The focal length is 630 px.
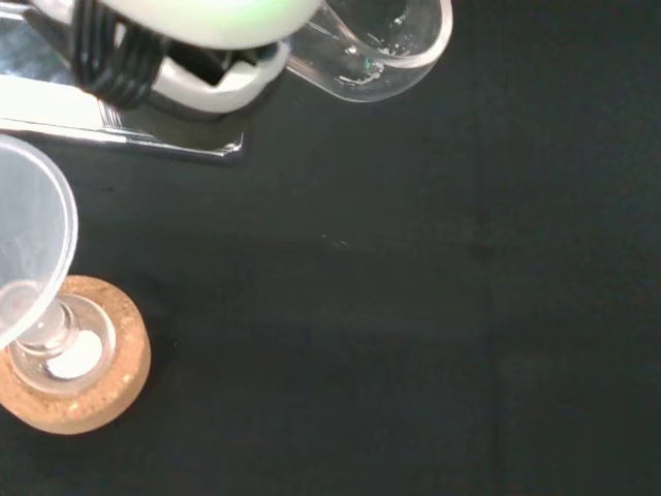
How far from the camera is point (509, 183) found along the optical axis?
1.503ft

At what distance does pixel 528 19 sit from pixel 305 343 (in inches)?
13.72

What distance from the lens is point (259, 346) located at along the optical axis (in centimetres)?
37.8

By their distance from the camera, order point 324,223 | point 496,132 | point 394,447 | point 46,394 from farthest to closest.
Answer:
point 496,132 > point 324,223 > point 394,447 > point 46,394

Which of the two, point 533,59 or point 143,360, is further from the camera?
point 533,59

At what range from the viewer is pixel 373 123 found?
1.526 feet

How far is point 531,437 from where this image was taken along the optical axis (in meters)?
0.380

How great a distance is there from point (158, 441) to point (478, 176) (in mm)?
278

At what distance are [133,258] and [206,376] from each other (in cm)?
8.8

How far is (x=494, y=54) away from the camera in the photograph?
0.515m

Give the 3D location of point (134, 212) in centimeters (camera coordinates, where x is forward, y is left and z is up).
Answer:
(40.5, 12.7, 2.3)

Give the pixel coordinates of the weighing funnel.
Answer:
(378,47)

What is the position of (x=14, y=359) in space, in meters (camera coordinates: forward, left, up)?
(0.312, 0.156, -0.054)

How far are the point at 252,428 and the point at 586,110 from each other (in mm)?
354

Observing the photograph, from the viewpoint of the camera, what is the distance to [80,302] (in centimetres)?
33.9

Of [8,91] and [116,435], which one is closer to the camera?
[116,435]

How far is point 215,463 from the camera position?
0.346 metres

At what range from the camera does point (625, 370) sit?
40.8 cm
